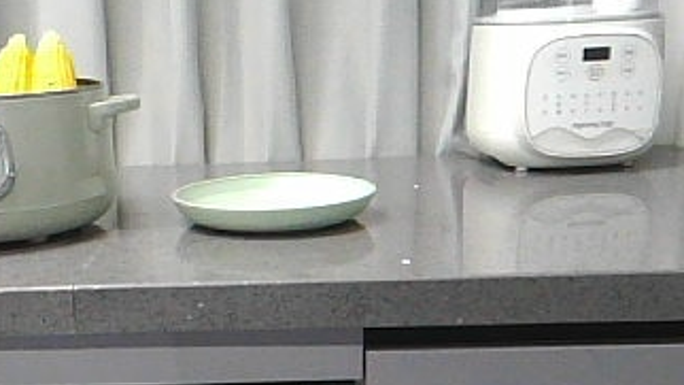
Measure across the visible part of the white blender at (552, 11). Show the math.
Real size ≈ 22.2 cm
Opposite edges: (476, 11), (659, 11)
Size in pixels = 659 - 476 = 183 px
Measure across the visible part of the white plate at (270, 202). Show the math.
Real size ≈ 19.8 cm
Opposite edges: (175, 202), (368, 202)
Size in pixels = 368 - 175 = 193 px
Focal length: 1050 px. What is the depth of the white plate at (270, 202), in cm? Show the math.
Depth = focal length * real size / size in pixels = 1050 * 19.8 / 193 = 107.7 cm
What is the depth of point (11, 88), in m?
1.039
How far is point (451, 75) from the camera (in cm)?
137.4
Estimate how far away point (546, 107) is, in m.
1.173
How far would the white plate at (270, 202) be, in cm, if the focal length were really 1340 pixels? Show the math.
Depth = focal length * real size / size in pixels = 1340 * 19.8 / 193 = 137.5 cm
